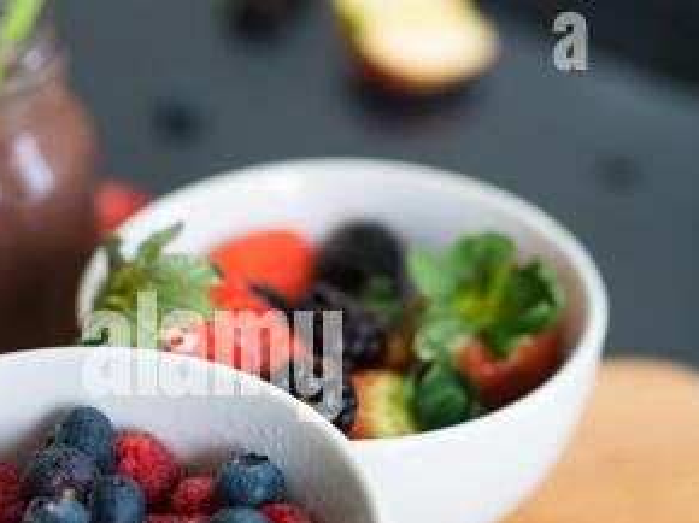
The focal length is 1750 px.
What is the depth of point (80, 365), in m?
0.367
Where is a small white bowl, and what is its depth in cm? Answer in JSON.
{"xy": [22, 425], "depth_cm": 37.4}
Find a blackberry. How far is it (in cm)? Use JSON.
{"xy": [360, 256], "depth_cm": 44.8}
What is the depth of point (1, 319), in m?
0.482
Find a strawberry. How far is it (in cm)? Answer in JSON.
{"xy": [196, 307], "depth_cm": 38.9}
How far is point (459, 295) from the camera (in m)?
0.430
